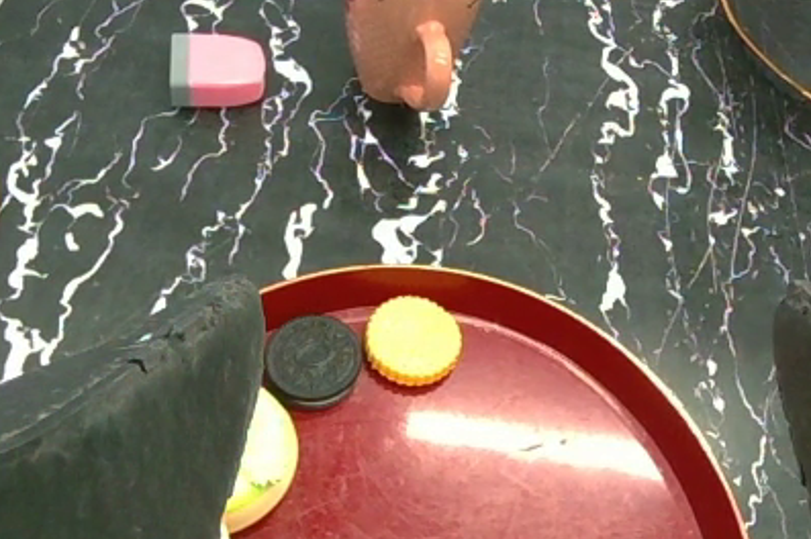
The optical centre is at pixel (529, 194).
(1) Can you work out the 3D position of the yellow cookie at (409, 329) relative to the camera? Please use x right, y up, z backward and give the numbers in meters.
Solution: (-0.059, -0.067, -0.439)
